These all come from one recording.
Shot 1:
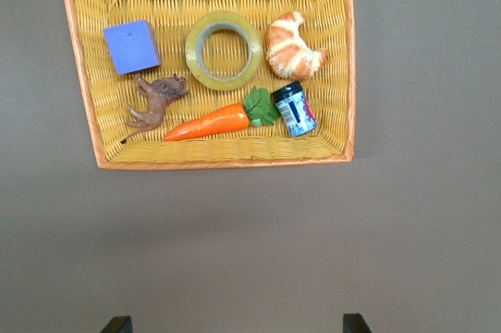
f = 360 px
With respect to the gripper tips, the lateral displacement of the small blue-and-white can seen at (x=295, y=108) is 6 centimeters right.
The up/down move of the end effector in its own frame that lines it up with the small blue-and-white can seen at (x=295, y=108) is 14 centimeters up.
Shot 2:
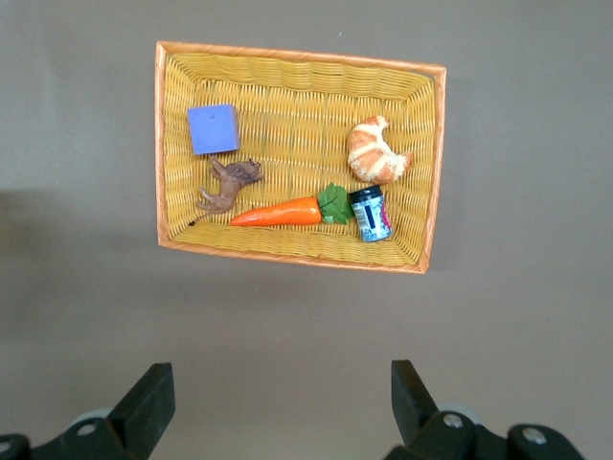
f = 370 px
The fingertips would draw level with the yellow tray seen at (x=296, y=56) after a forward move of 36 centimeters.
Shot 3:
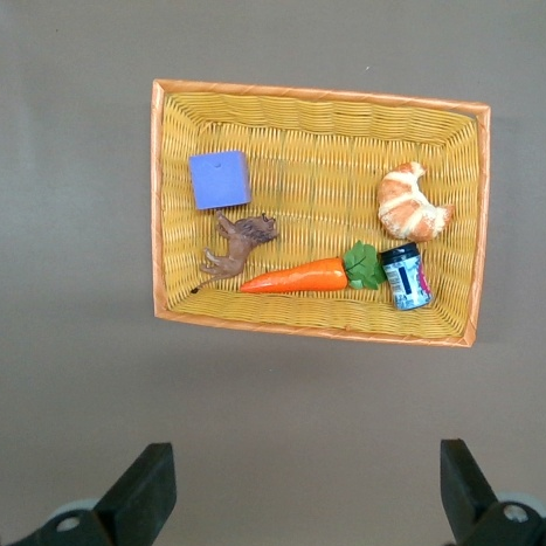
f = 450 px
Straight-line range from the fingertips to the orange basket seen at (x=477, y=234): 43 centimeters.
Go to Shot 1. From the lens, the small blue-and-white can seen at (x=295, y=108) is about 54 centimeters away.
